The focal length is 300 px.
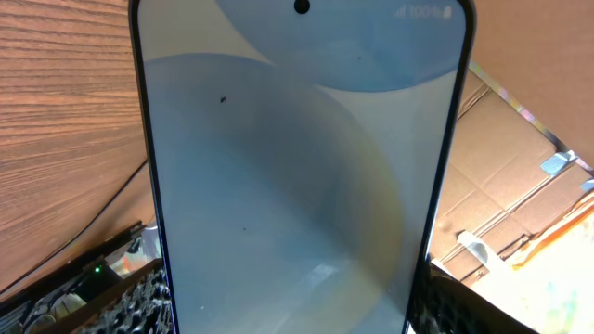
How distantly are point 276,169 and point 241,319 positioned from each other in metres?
0.051

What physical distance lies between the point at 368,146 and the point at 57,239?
50.2 cm

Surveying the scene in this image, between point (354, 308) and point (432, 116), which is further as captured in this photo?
point (354, 308)

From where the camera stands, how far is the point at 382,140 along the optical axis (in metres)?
0.074

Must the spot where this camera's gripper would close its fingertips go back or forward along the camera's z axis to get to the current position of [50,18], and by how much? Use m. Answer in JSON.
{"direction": "forward", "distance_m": 0.103}

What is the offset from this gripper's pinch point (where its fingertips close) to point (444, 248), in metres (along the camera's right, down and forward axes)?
(0.464, 0.221, 0.854)

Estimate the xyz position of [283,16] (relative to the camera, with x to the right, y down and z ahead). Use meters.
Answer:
(-0.003, -0.032, 0.063)

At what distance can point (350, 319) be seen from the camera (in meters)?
0.093

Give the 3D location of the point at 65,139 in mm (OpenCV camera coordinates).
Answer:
(-226, -27, 291)

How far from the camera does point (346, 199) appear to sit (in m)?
0.080

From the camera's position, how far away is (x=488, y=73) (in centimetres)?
73.1

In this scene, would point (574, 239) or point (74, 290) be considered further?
point (574, 239)

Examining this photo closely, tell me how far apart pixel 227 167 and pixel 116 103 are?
0.995 ft

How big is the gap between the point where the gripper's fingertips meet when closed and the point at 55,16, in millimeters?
235

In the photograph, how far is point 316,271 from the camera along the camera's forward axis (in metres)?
0.088

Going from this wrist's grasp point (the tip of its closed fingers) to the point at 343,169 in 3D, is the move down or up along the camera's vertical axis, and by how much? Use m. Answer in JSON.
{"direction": "up", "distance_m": 0.033}

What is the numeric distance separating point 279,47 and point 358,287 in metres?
0.070

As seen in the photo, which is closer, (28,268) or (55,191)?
(55,191)

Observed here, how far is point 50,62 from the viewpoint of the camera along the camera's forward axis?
22.1 centimetres

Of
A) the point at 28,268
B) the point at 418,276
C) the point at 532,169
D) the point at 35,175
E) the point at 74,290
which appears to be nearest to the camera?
the point at 418,276

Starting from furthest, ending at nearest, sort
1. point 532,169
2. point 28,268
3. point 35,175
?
point 532,169
point 28,268
point 35,175

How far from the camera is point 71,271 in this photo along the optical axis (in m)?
0.496

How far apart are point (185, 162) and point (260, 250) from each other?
3.2 cm

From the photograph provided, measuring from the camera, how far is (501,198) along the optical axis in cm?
87.4

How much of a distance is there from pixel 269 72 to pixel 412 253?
62mm

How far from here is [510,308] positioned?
0.946m

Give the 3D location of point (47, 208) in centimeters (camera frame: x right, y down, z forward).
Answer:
(-29.2, 4.8, 34.8)
